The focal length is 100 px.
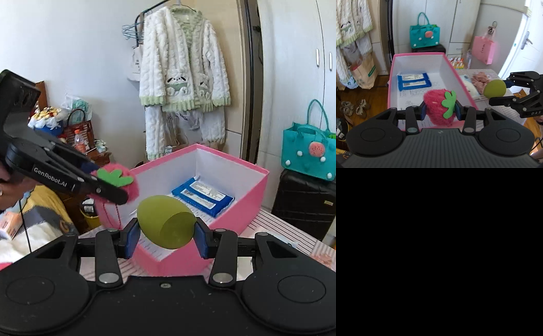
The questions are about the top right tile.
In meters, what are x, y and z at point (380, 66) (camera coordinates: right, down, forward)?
(-0.834, -0.185, 1.153)

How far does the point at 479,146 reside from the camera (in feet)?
0.136

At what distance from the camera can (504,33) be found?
73.6 cm

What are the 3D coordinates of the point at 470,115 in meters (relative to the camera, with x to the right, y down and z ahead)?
(0.029, 0.034, 0.086)

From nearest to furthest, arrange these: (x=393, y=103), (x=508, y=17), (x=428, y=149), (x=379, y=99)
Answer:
(x=428, y=149)
(x=393, y=103)
(x=508, y=17)
(x=379, y=99)

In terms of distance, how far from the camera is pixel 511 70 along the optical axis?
0.901 m

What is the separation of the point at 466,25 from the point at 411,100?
1174 mm

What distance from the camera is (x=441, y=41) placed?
1.148m

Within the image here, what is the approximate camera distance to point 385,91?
1086 mm

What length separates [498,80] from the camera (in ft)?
0.519

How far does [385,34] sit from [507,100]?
1.342 meters

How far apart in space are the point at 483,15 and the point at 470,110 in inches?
52.50

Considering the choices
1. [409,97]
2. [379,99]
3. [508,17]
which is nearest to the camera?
[409,97]

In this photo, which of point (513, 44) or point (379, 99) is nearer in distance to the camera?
point (513, 44)

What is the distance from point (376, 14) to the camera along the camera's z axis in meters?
0.699

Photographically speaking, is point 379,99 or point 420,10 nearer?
point 420,10

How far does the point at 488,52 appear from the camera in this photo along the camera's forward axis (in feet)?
3.001

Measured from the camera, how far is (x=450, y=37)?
3.739 feet

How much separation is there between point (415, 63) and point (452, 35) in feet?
3.061

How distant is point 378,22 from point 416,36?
53.2cm

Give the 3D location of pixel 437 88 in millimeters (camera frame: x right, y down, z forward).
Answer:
(-10, 34, 385)

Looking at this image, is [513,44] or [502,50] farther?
[502,50]

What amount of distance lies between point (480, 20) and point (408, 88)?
124.5cm
